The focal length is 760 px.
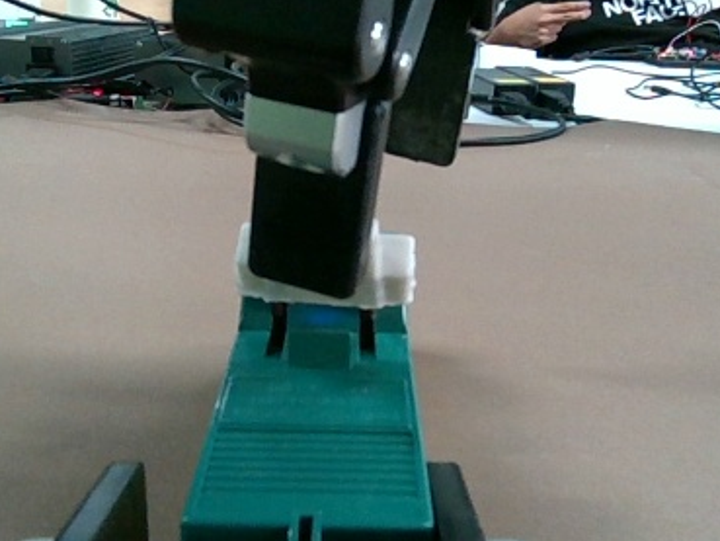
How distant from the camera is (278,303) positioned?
19.2 cm

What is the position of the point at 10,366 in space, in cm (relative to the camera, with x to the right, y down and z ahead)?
(-10.7, 2.9, 23.0)

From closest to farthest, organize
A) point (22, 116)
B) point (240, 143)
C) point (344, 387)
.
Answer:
1. point (344, 387)
2. point (240, 143)
3. point (22, 116)

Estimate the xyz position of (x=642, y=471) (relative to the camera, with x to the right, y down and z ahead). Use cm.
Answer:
(7.1, 5.1, 19.4)

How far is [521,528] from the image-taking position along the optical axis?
17.2cm

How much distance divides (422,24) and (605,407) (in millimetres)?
130

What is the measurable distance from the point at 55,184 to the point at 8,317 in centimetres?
17.7

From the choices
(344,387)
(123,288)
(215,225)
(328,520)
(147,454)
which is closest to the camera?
(328,520)

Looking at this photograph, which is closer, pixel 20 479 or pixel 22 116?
pixel 20 479

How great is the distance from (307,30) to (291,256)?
0.055 metres

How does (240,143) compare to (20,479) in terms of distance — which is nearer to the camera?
(20,479)

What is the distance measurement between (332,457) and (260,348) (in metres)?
0.044

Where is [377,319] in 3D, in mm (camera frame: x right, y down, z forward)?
(4, 12, 191)

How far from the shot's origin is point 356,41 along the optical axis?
0.392ft

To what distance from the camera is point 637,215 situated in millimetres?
403

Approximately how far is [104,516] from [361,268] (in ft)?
0.232

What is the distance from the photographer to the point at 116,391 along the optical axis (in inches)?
8.64

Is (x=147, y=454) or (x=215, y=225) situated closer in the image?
(x=147, y=454)

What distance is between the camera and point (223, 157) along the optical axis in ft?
1.613

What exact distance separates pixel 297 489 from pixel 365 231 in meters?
0.054

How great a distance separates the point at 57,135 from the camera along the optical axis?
1.761 feet

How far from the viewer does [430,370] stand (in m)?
0.239

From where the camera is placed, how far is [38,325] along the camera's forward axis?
0.256 m
